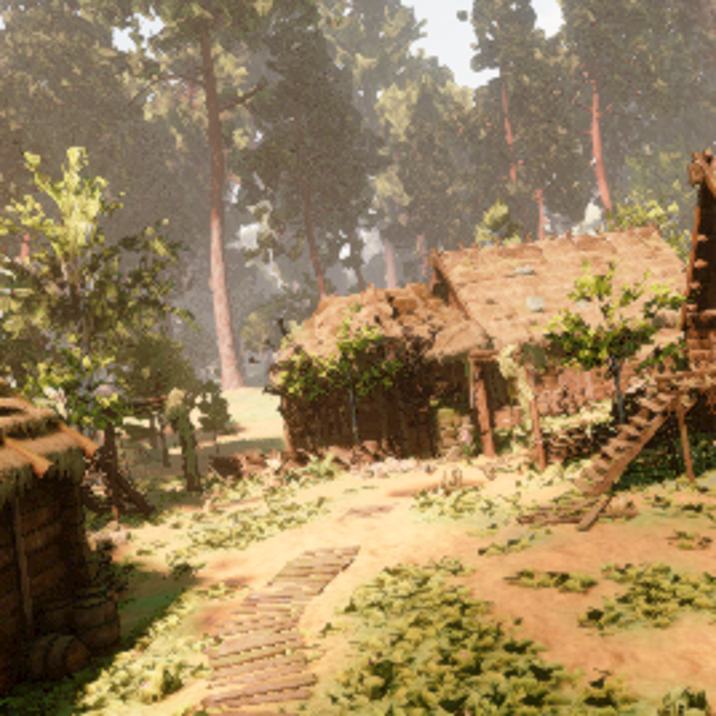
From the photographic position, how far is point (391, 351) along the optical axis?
29.2 m

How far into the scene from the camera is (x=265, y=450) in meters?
43.4

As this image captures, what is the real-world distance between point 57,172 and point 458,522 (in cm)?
5434

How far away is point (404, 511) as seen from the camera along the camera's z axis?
21.9m

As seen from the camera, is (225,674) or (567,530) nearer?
(225,674)

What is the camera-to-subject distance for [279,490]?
28.9m

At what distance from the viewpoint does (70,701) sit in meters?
13.5

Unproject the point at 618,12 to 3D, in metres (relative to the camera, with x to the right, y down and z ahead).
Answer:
(23.72, -31.39, 73.16)

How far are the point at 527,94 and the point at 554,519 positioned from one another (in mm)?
65617

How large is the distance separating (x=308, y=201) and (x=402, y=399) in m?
40.6

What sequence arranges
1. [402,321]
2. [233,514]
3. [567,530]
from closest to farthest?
1. [567,530]
2. [233,514]
3. [402,321]

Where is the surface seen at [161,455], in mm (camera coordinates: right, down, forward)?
(-9958, 4845, 46093)

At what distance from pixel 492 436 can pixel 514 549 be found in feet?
42.5

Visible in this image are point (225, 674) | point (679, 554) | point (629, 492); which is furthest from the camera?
point (629, 492)

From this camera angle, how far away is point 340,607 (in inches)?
608

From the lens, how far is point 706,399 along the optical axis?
2580 cm

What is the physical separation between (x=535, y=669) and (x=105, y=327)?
90.4 feet

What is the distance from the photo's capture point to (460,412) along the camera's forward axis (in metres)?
29.1

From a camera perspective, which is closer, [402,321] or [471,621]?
[471,621]

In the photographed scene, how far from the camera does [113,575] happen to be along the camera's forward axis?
775 inches

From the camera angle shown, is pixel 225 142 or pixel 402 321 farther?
pixel 225 142

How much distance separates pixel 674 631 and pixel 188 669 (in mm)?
7525

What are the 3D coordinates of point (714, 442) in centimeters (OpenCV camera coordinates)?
(985, 224, 2294)
